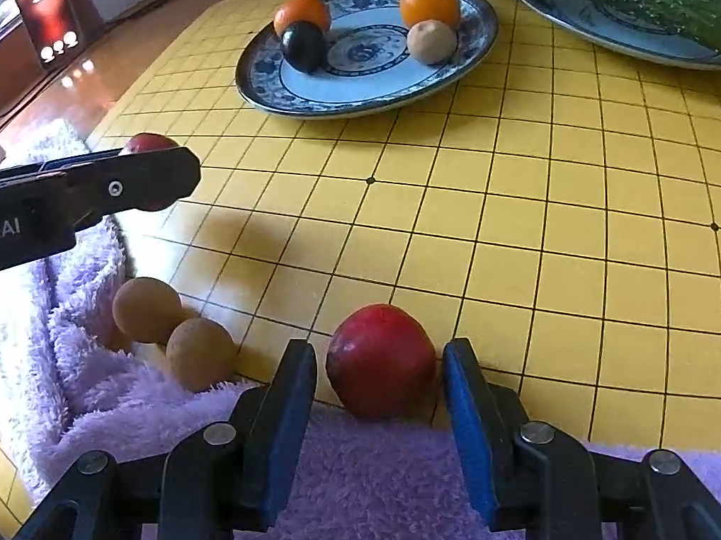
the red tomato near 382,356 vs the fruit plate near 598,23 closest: red tomato
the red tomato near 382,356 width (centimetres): 2.9
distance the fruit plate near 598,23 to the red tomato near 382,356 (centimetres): 22.4
